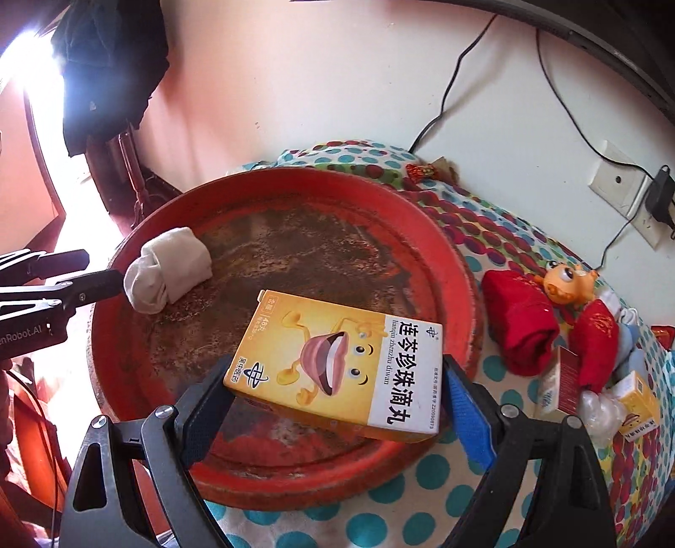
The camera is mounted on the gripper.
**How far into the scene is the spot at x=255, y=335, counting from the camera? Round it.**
From the viewpoint of this photo, the spot at x=255, y=335 is 10 cm away.

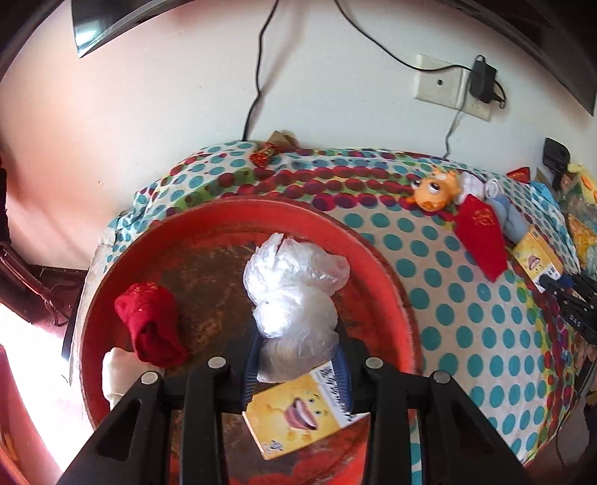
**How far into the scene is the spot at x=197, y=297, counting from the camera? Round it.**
From the viewpoint of this photo, the spot at x=197, y=297 is 22 cm away.

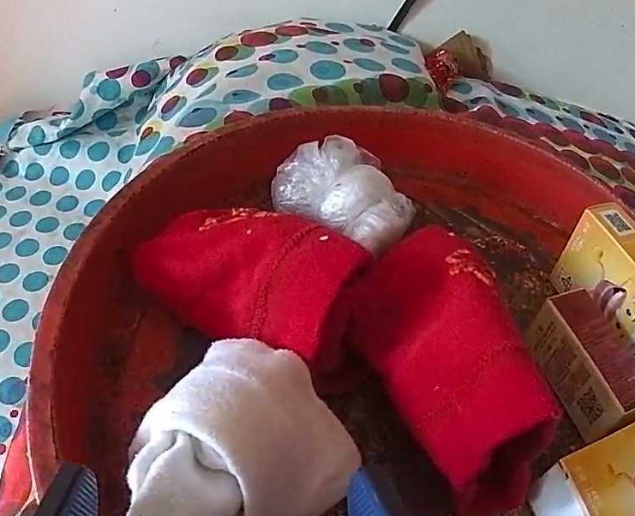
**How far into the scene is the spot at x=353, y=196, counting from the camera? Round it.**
From the viewpoint of this photo, the spot at x=353, y=196 is 23 cm away.

